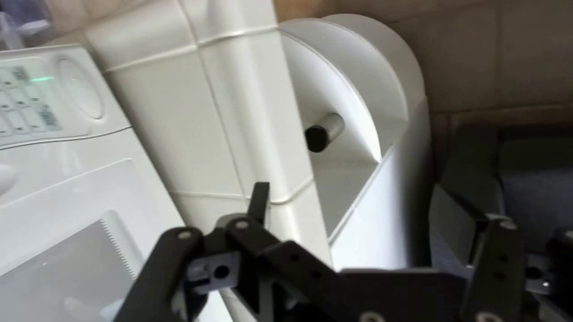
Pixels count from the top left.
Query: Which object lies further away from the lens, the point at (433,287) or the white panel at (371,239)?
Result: The white panel at (371,239)
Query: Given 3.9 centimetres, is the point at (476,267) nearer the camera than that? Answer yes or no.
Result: No
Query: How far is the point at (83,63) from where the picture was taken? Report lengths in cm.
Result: 34.1 centimetres
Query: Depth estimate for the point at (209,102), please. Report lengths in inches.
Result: 12.4 inches
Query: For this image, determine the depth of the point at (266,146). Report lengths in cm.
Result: 30.3 centimetres
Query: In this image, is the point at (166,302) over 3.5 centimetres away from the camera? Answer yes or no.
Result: Yes
